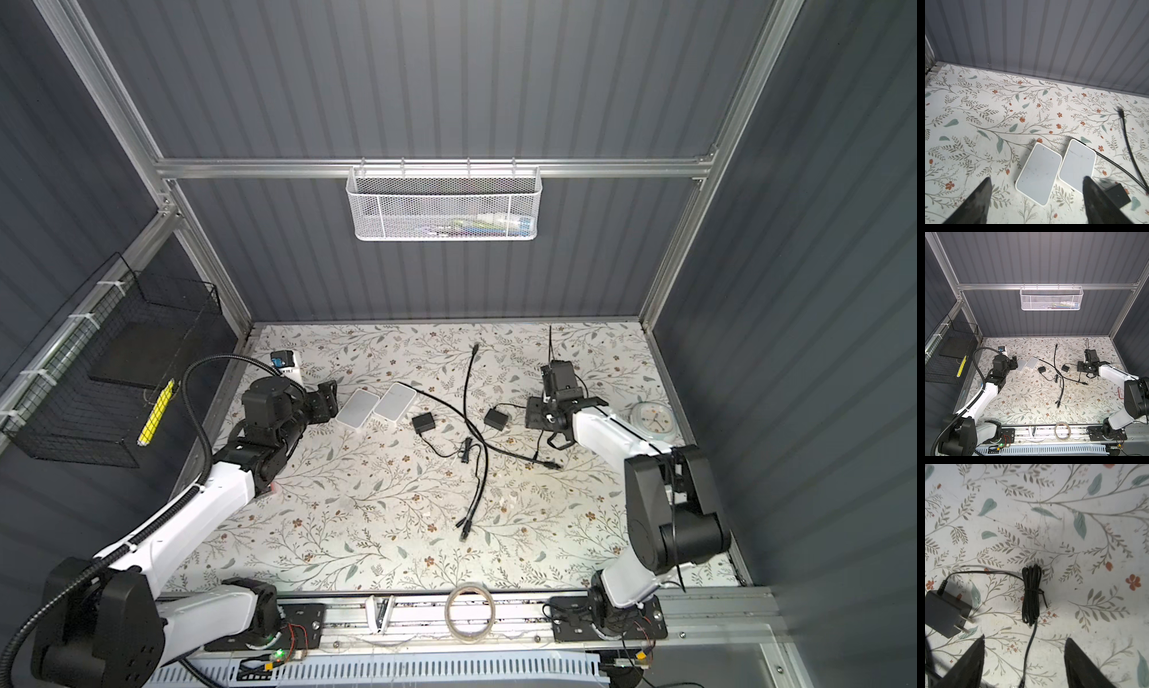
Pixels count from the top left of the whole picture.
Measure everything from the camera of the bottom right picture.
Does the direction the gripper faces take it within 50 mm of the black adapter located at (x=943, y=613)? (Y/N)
N
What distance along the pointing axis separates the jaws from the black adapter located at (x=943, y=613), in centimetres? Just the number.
5.0
